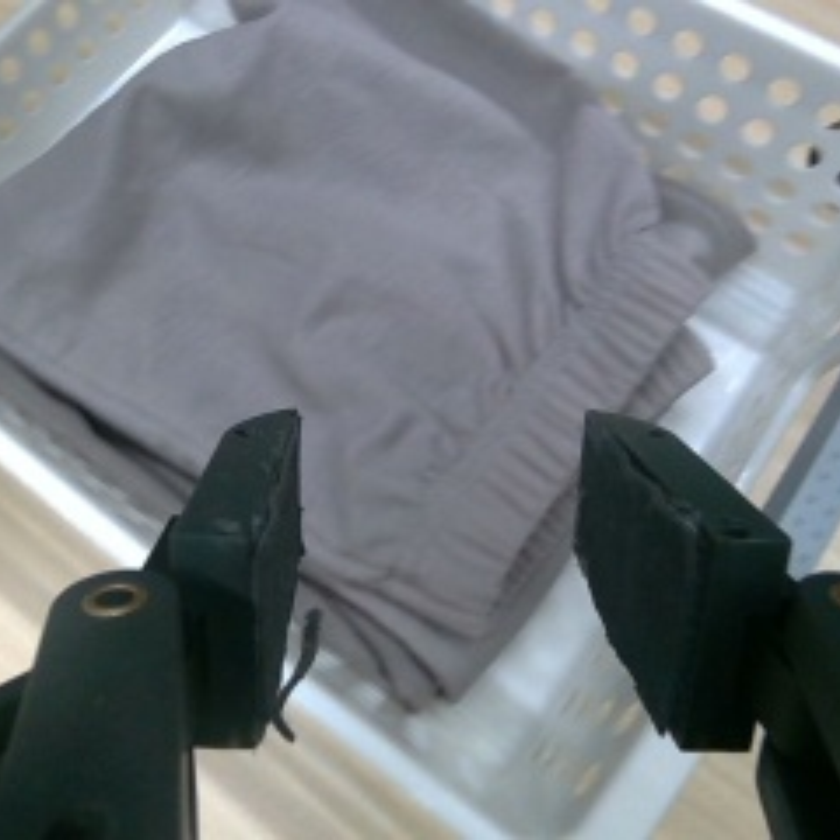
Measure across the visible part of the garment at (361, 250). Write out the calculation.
Real size ≈ 18.2 cm
Edge pixels: (177, 494), (514, 50)
Size in pixels = √((514 - 177)² + (494 - 50)²) = 557 px
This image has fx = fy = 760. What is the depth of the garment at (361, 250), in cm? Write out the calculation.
Depth = focal length × real size / size in pixels = 760 × 18.2 / 557 = 24.8 cm
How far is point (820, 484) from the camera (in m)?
0.162
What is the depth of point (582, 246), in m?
0.235
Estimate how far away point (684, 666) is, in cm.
7.3
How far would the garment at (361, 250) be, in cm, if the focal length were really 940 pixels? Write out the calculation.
Depth = focal length × real size / size in pixels = 940 × 18.2 / 557 = 30.7 cm
